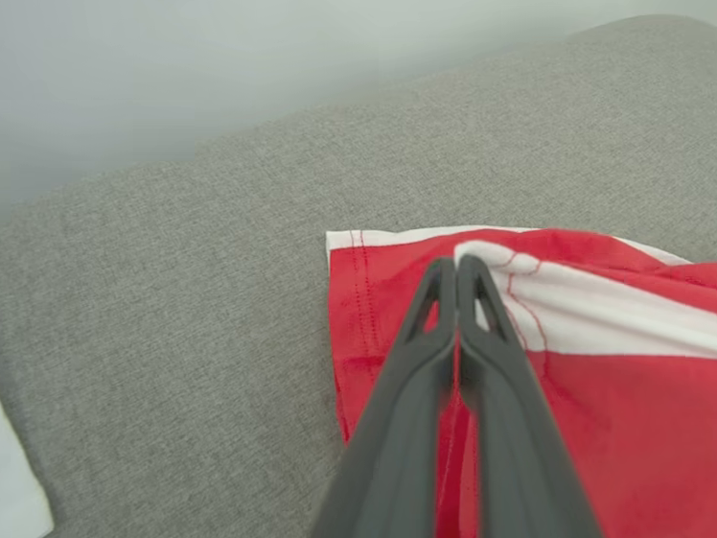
point (87, 107) depth estimate (centimetres) = 35.0
point (227, 182) camera depth (centimetres) = 25.0
deeper object, point (223, 490) vs point (238, 171) = point (238, 171)
point (460, 103) or point (90, 497) nearer camera = point (90, 497)
point (103, 210) z distance from camera (centimetres) = 23.9
